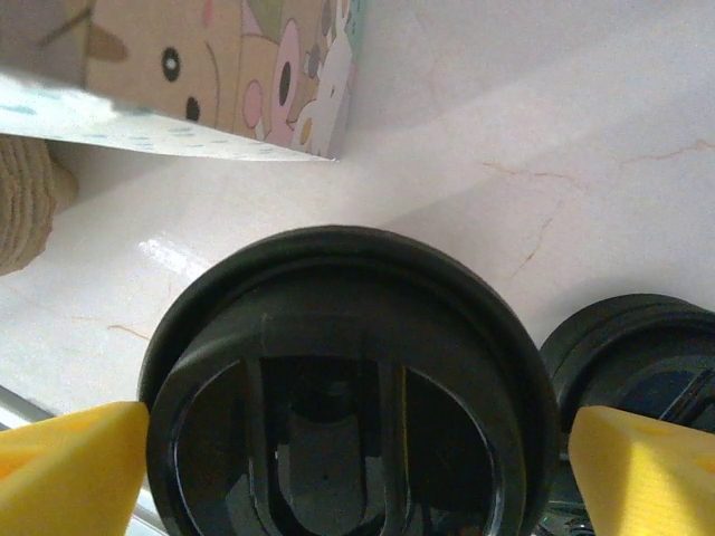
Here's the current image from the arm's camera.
Query: I need the depth offset of the spot at (649, 161) relative to the spot at (531, 362), please.
Result: 84 millimeters
Query: I need the depth offset of the spot at (642, 326) relative to the spot at (389, 519), please.
Result: 78 millimeters
Query: I need the depth offset of the spot at (50, 277) relative to the spot at (389, 118), please.
Result: 33 millimeters
Query: Please tell me the depth of the spot at (25, 228) as seen from the camera.
Result: 151 millimeters
Query: Based on this photo, what's the distance between the spot at (531, 362) and the spot at (50, 277)?
Result: 223 millimeters
